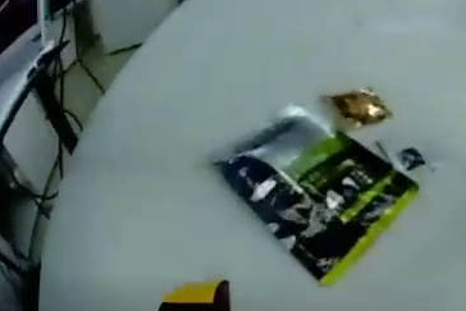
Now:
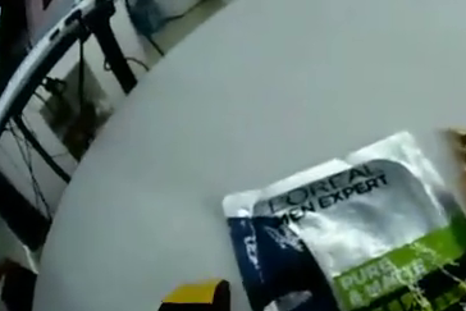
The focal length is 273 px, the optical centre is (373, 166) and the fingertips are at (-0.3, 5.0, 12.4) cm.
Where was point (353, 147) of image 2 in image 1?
[270, 113]
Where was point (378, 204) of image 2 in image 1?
[295, 135]
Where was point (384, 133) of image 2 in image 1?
[287, 104]
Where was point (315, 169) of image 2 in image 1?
[254, 128]
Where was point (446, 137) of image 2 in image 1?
[321, 99]
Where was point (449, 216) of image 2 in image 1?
[335, 133]
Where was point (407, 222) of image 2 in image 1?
[313, 139]
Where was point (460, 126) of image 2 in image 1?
[328, 92]
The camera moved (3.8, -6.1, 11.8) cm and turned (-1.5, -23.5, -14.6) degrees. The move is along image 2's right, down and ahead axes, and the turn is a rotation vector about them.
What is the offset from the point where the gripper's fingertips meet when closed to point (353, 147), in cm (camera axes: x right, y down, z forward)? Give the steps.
In image 1: (270, 113)
Lens distortion: too large to triangulate
Depth ≈ 16.6 cm
Right of the camera = (x − centre x) × depth / focal length = (353 − 373) × 16.6 / 273 = -1.2 cm
Down from the camera = (y − centre y) × depth / focal length = (147 − 166) × 16.6 / 273 = -1.2 cm
From the fingertips = (right, down, depth) − fingertips = (-1.2, -1.2, 16.6) − (-0.3, 5.0, 12.4) = (-0.9, -6.2, 4.2) cm
Between the fingers? no
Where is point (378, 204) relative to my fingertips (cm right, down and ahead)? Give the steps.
In image 1: (295, 135)
Lens distortion: small
Without the rotation = (295, 135) rotated by (1.5, 23.5, 14.6) degrees = (419, 124)
Shift in y = 124 − 204 = -80 px
Pixels from centre = 124 − 166 = -42 px
Depth = (focal length × move down − pixels from centre × move ahead) / shift = (273 × (-6.1) − (-42) × 11.8) / (-80) = (-1665.3 − (-495.6)) / (-80) = -1169.7 / (-80) = 14.6 cm
Right of the camera = (x − centre x) × depth / focal length = (378 − 373) × 14.6 / 273 = 0.3 cm
Down from the camera = (y − centre y) × depth / focal length = (204 − 166) × 14.6 / 273 = 2.0 cm
From the fingertips = (right, down, depth) − fingertips = (0.3, 2.0, 14.6) − (-0.3, 5.0, 12.4) = (0.6, -3.0, 2.2) cm
Between the fingers? no
